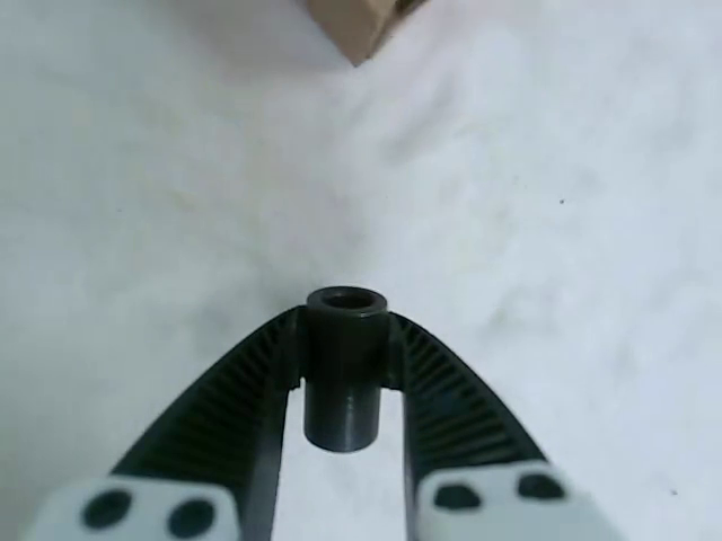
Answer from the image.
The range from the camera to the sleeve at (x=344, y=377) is 121 mm.
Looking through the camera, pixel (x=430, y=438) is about 89 mm away.
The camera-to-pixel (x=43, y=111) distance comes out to 147 mm.
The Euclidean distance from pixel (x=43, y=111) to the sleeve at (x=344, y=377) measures 114 mm.
